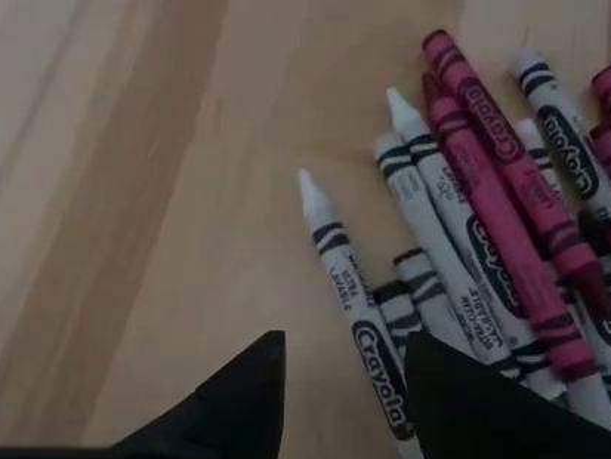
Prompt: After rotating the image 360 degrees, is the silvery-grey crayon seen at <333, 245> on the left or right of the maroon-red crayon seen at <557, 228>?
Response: Left

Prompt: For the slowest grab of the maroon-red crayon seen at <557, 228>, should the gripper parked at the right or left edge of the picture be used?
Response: Left

